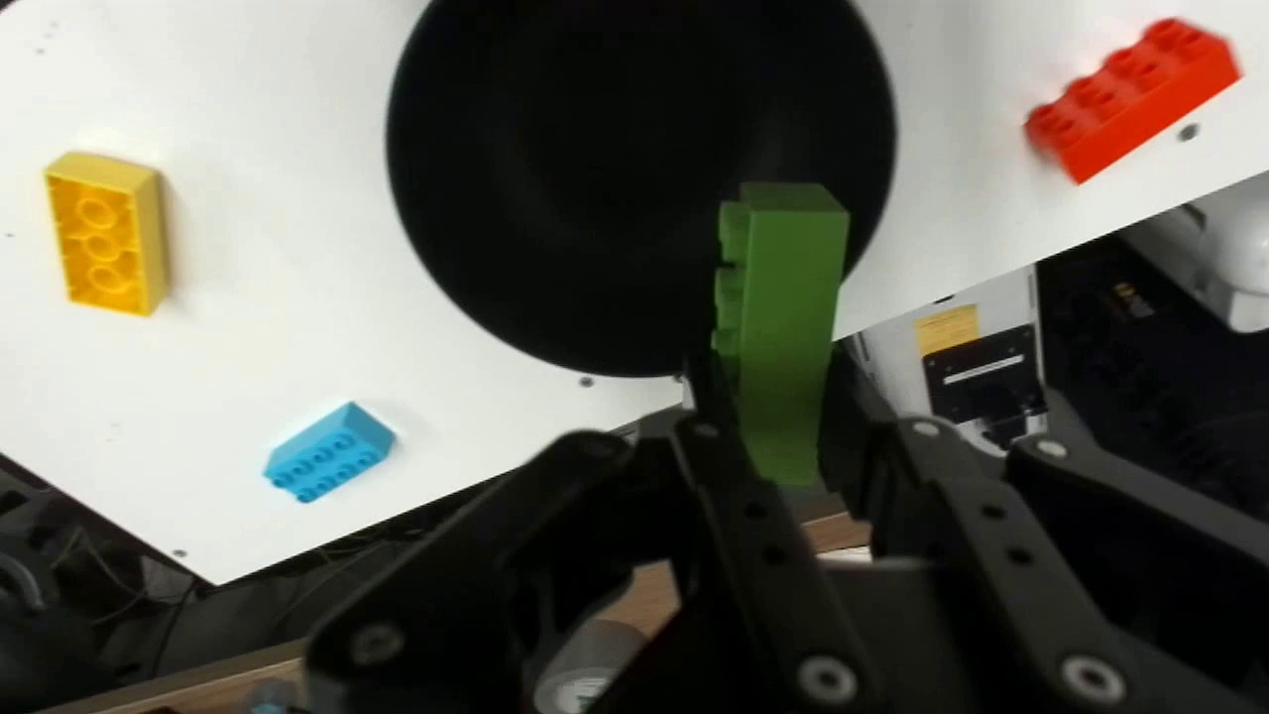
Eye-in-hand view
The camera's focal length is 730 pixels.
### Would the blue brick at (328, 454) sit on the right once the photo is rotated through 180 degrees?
yes

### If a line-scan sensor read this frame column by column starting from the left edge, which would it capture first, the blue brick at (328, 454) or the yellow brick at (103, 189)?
the yellow brick

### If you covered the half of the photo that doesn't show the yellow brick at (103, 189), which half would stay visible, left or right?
left

